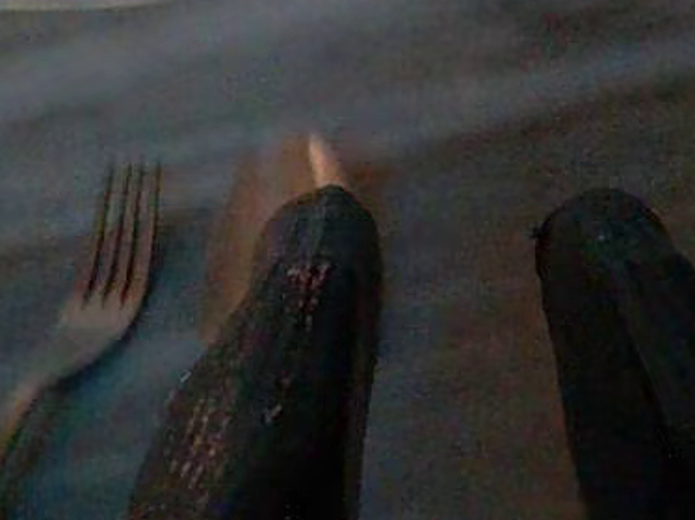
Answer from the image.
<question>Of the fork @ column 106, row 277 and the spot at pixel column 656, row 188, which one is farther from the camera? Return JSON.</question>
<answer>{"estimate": "fork @ column 106, row 277"}</answer>
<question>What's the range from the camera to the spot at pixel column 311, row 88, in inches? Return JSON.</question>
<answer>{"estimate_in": 9.2}</answer>
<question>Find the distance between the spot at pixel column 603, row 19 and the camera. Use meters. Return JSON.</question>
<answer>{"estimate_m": 0.211}</answer>
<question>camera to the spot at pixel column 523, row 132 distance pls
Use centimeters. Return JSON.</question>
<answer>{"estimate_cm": 18.9}</answer>
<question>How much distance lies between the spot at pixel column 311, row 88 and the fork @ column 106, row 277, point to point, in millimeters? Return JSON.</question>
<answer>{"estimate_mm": 84}</answer>
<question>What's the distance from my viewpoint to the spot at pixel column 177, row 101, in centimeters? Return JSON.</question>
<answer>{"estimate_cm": 25.3}</answer>
